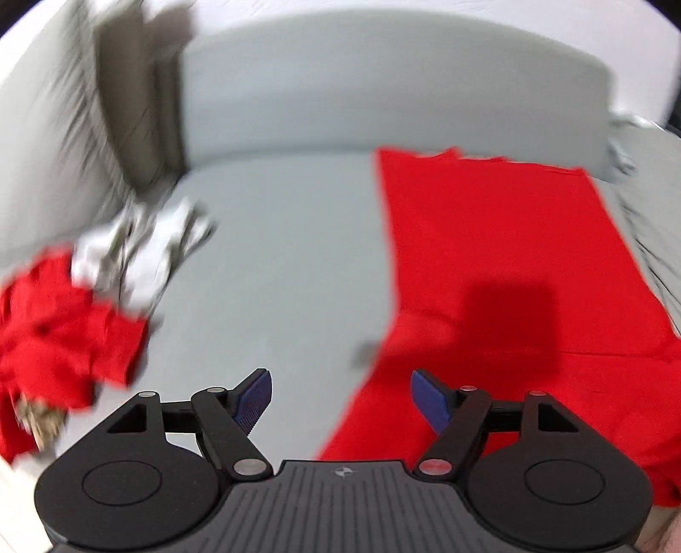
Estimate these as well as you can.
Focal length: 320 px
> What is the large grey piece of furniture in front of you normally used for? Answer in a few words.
Sitting on
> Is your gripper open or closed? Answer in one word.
Open
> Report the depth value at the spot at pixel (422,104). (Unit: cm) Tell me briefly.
43.1cm from the camera.
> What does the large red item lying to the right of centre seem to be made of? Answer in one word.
Fabric
